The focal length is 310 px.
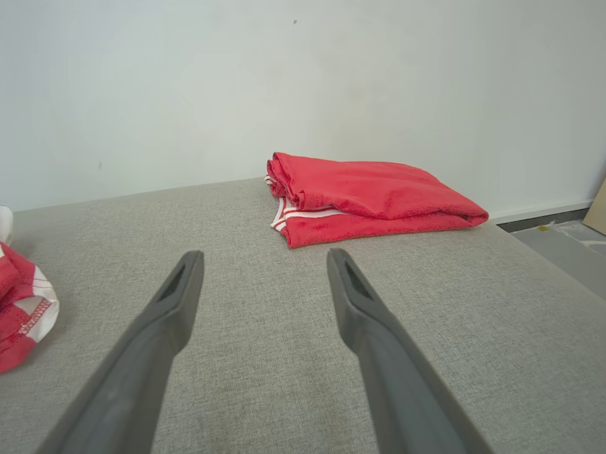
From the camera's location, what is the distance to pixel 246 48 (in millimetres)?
528

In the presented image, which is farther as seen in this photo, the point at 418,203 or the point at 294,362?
the point at 418,203

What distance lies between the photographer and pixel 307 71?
0.573 meters

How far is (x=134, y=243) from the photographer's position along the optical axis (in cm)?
28.3

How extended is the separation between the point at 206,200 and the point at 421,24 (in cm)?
51.9

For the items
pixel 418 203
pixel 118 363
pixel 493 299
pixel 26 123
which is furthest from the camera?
pixel 26 123

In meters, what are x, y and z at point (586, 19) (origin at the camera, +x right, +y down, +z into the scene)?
(0.587, -0.429, 0.676)

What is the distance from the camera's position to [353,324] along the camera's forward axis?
0.274 feet

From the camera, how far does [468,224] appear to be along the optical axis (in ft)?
1.060

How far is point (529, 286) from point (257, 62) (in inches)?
20.08

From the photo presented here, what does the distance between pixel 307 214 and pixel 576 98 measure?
830 millimetres

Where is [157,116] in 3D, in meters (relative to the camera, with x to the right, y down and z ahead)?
(-0.256, -0.195, 0.532)

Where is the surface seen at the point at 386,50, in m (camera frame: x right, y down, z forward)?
(0.151, -0.323, 0.596)

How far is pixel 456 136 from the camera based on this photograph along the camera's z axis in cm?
72.1

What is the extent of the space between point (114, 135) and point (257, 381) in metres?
0.531

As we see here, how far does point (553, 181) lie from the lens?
86.6 cm

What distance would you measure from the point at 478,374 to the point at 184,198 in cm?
34.5

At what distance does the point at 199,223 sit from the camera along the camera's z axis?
31.7 cm

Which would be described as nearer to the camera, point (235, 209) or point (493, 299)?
point (493, 299)

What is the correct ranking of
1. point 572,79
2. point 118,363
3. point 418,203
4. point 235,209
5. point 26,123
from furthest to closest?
point 572,79 → point 26,123 → point 235,209 → point 418,203 → point 118,363

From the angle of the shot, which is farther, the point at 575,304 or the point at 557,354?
the point at 575,304

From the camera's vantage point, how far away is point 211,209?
1.142 feet

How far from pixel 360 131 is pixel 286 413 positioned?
0.586m
